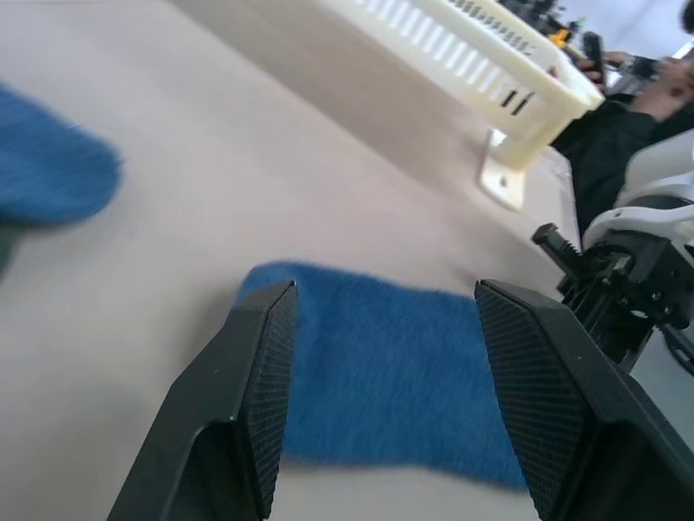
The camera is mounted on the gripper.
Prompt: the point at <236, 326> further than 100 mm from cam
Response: no

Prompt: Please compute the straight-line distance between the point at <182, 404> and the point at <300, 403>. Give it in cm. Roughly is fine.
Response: Roughly 9 cm in a straight line.

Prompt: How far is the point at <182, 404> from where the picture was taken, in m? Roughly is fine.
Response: 0.06 m from the camera.

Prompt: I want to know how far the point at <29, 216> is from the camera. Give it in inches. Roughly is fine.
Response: It's 5 in away.

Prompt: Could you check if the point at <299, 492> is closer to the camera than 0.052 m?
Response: no

